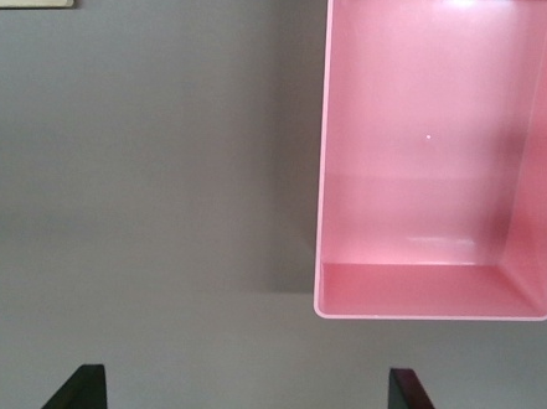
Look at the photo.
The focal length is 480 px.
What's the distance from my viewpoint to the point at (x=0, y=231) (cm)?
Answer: That's 55.6cm.
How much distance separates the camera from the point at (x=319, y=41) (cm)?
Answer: It's roughly 48.0cm from the lens.
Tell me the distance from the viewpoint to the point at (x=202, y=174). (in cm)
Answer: I'd say 53.0cm.
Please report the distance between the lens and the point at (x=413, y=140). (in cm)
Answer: 51.3cm from the camera.
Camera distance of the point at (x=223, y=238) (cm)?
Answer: Roughly 55.5cm from the viewpoint.
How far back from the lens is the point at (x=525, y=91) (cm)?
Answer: 49.3cm, roughly.
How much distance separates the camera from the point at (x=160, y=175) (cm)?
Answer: Around 53.1cm.
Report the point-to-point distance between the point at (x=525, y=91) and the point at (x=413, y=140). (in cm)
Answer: approx 12.5cm
